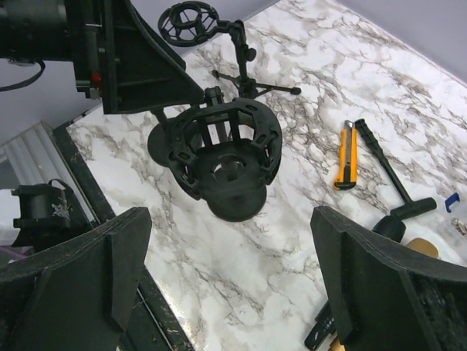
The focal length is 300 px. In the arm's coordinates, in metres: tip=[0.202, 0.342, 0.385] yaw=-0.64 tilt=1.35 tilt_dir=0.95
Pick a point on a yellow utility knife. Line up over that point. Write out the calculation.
Yellow utility knife: at (346, 179)
Where the gripper would land: (256, 295)
Gap right in the image ≈ 0.163 m
Gap up in the image ≈ 0.183 m
Image right, in the arm's axes = (cos(yaw), sin(yaw)) = (cos(-0.64), sin(-0.64)) = (0.802, -0.597)
Image up, in the arm's axes = (-sin(yaw), cos(yaw)) = (0.597, 0.802)
Move = gap right * image right + gap up * image up = 0.163 * (0.802, -0.597) + 0.183 * (0.597, 0.802) = (0.240, 0.049) m
Target = tip + move = (0.202, 0.342) + (0.240, 0.049) = (0.442, 0.391) m
Distance to move = sqrt(0.240^2 + 0.049^2) = 0.245 m
Already lined up (within 0.02 m)? 0.245 >= 0.02, so no
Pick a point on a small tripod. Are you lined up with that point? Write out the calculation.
Small tripod: at (174, 19)
Where the gripper would land: (256, 295)
Gap right in the image ≈ -0.109 m
Gap up in the image ≈ 0.383 m
Image right, in the arm's axes = (cos(yaw), sin(yaw)) = (cos(-0.64), sin(-0.64)) = (0.802, -0.597)
Image up, in the arm's axes = (-sin(yaw), cos(yaw)) = (0.597, 0.802)
Move = gap right * image right + gap up * image up = -0.109 * (0.802, -0.597) + 0.383 * (0.597, 0.802) = (0.141, 0.372) m
Target = tip + move = (0.202, 0.342) + (0.141, 0.372) = (0.343, 0.714) m
Distance to move = sqrt(0.141^2 + 0.372^2) = 0.398 m
Lined up (within 0.02 m)? 0.398 >= 0.02, so no
